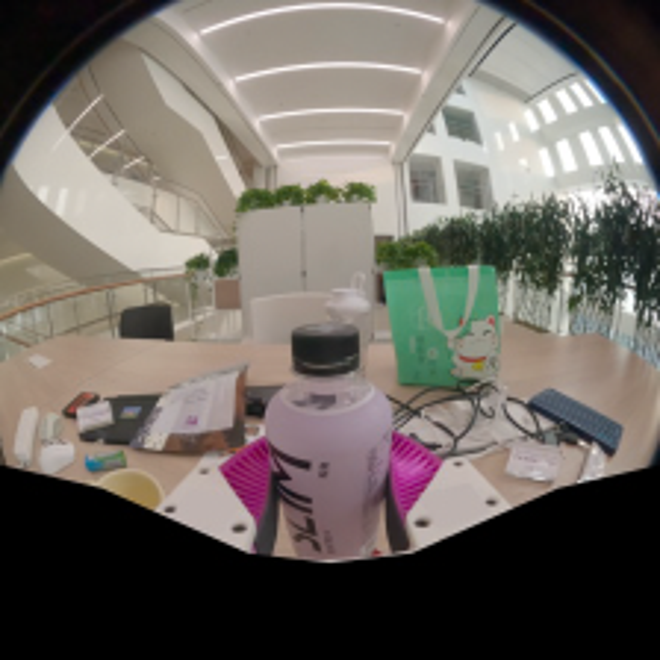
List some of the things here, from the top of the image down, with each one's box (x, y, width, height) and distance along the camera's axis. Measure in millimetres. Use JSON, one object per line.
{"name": "green plant", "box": [303, 180, 39, 23], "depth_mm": 2733}
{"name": "green plant", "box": [342, 183, 35, 20], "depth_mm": 2749}
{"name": "green plant", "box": [274, 186, 32, 20], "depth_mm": 2748}
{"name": "green plant", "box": [236, 189, 38, 23], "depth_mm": 2730}
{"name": "white partition cabinet", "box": [239, 203, 135, 130], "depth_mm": 2808}
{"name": "green plant", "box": [477, 203, 42, 80], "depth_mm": 2771}
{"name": "green plant", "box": [412, 215, 68, 50], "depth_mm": 3823}
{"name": "green plant", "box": [377, 239, 62, 32], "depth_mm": 2820}
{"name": "green plant", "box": [215, 248, 24, 29], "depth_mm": 3028}
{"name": "green plant", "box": [186, 253, 26, 21], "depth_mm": 2950}
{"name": "green gift bag", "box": [383, 265, 118, 121], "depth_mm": 481}
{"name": "white bottle", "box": [324, 271, 47, 103], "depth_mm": 478}
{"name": "white chair", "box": [250, 292, 80, 53], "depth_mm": 972}
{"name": "black chair", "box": [118, 303, 56, 39], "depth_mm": 1277}
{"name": "black cable", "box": [389, 380, 156, 77], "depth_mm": 446}
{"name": "black laptop", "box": [80, 395, 82, 50], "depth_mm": 368}

